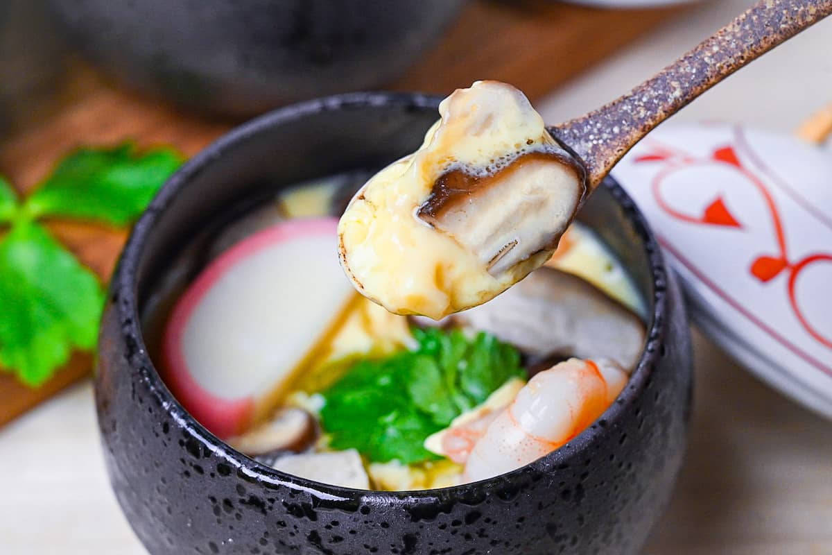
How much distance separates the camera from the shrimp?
19.2 cm
